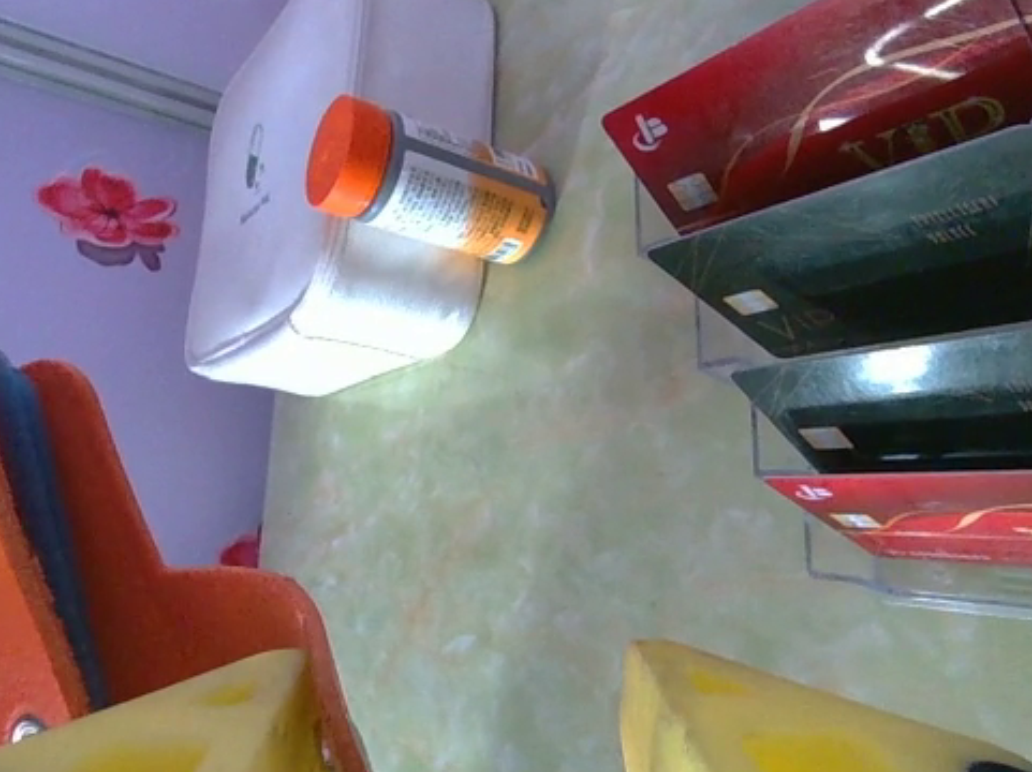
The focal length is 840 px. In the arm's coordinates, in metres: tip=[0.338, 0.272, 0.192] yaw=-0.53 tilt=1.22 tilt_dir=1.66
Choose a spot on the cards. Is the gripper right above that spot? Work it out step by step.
Cards: pixel (880, 58)
Going straight down, the gripper lands: right of the image
Offset right in the image: about 0.028 m, after correcting for the viewing angle (in raw pixels, the point is left of the landing spot)
Offset up in the image: about 0.105 m
Image right, in the arm's axes = (cos(yaw), sin(yaw)) = (cos(-0.53), sin(-0.53)) = (0.863, -0.506)
Image up, in the arm's axes = (-sin(yaw), cos(yaw)) = (0.506, 0.863)
Move = offset right * image right + offset up * image up = 0.028 * (0.863, -0.506) + 0.105 * (0.506, 0.863) = (0.077, 0.076) m
New position = tip + move = (0.338, 0.272) + (0.077, 0.076) = (0.415, 0.348) m
Length of the move = sqrt(0.077^2 + 0.076^2) = 0.108 m
Lined up (within 0.02 m)? 0.108 >= 0.02, so no
